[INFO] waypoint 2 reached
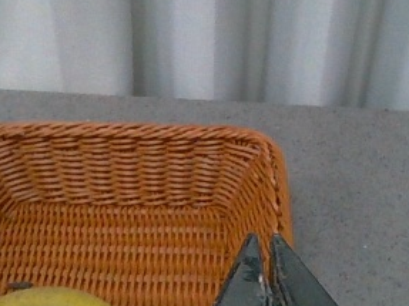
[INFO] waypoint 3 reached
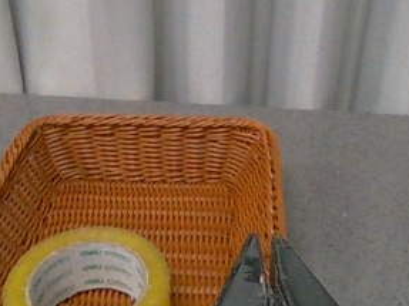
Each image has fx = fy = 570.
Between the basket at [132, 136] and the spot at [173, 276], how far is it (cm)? about 15.7 centimetres
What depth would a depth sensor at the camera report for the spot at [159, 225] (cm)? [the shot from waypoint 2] about 43.7 centimetres
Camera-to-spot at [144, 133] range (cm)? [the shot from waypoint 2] about 43.9 centimetres
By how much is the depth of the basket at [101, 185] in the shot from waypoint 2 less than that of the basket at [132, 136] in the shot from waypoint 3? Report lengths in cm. 10.3 centimetres
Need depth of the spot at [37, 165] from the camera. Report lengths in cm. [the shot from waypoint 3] about 53.9 centimetres
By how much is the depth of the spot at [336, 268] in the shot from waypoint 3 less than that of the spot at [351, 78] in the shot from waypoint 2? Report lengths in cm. 13.1 centimetres
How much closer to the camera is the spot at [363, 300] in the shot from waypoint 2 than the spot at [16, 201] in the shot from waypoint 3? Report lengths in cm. 9.3 centimetres
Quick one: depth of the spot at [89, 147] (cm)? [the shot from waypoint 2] about 44.6 centimetres
